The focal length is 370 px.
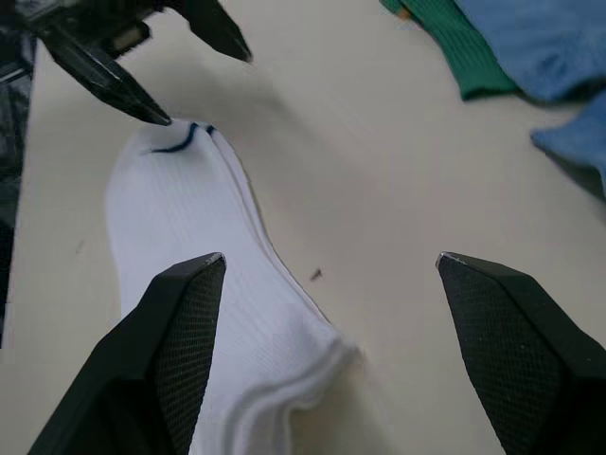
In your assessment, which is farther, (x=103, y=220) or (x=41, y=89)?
(x=41, y=89)

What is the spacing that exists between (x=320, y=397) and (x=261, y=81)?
0.776ft

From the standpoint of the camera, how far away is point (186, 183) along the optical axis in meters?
0.237

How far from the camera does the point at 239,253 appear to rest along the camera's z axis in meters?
0.196

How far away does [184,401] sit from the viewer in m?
0.071

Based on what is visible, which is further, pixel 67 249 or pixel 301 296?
pixel 67 249

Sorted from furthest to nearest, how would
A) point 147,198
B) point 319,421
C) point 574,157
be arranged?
point 147,198 > point 574,157 > point 319,421

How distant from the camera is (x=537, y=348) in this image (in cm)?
6.3

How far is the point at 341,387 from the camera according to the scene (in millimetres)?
149

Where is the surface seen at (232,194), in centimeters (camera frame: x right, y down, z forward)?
(-4.2, -1.8, 22.2)

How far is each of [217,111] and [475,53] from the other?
188mm

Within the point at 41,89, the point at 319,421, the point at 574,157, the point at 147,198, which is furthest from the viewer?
the point at 41,89

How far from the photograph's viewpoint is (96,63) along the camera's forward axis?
19.5cm

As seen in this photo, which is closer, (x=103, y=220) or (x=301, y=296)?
(x=301, y=296)

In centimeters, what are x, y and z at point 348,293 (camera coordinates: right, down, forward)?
(2.1, 3.2, 17.3)

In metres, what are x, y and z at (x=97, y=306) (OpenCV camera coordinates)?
(-0.113, 0.045, 0.202)

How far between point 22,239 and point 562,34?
0.377 metres

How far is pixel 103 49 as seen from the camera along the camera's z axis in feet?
0.738

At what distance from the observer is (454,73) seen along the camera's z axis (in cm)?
24.4

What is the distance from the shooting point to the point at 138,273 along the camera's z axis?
0.205m

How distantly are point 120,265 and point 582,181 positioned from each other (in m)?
0.250

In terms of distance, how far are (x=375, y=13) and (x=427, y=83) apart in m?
0.113

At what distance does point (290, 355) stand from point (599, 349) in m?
0.117
